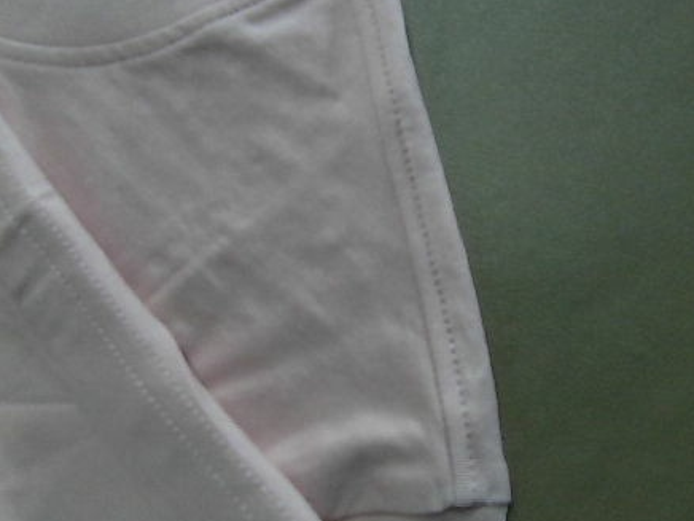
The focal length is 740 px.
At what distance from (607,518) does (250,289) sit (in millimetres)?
90

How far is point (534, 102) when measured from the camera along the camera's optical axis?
0.523 feet

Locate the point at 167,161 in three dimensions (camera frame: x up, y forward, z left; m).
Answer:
(0.023, 0.175, 0.042)

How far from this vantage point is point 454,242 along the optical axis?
0.16m

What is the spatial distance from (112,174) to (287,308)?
5.4 centimetres

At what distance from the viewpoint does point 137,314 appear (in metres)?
0.17

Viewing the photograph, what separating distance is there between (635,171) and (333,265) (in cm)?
6.7

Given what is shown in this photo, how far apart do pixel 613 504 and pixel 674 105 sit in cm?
8.3

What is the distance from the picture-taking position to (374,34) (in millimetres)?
168

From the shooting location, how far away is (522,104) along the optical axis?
16.0 cm

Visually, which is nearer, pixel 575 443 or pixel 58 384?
pixel 575 443

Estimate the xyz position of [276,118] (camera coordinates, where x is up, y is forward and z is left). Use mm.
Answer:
(33, 170, 16)

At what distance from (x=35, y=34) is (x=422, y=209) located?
107 mm

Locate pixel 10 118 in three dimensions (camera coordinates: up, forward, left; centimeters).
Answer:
(3.5, 18.5, 8.4)

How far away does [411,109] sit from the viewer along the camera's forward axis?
16.4 cm

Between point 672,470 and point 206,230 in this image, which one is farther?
point 206,230

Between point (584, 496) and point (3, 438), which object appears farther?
point (3, 438)

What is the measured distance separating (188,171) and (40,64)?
0.05 metres

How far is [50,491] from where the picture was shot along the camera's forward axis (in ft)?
0.56

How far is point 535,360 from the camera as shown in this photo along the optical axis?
0.15 metres

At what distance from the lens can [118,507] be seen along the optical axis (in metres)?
0.17
